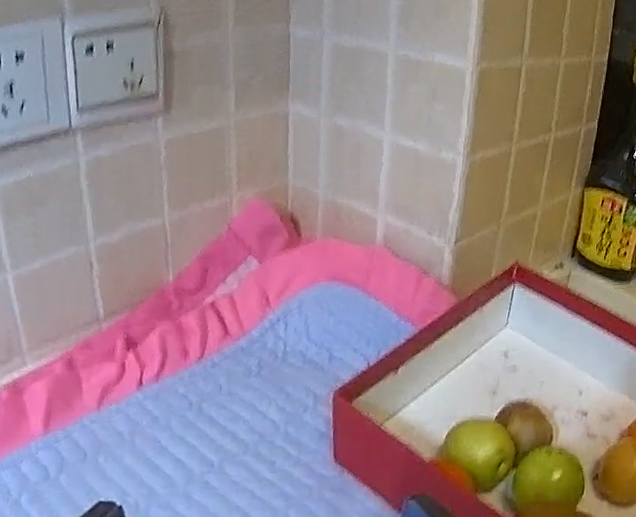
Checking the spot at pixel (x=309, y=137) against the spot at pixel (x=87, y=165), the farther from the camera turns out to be the spot at pixel (x=309, y=137).
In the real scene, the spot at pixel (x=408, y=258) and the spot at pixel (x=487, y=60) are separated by one hundred eighty-nine millimetres, point to point.
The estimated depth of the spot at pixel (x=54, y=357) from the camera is five hundred seven millimetres.
